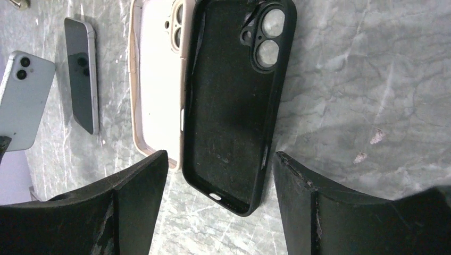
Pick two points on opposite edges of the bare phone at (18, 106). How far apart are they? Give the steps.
Physical size ≈ 12.4 cm
Edge pixels: (10, 137), (34, 56)
Size in pixels = √((34 - 10)² + (137 - 56)²) = 84 px
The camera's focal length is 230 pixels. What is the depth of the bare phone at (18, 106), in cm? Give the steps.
Depth = focal length × physical size / size in pixels = 230 × 12.4 / 84 = 34.0 cm
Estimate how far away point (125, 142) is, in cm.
27.9
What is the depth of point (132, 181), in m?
0.094
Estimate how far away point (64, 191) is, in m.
0.486
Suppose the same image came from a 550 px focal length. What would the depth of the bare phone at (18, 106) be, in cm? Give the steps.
Depth = focal length × physical size / size in pixels = 550 × 12.4 / 84 = 81.2 cm
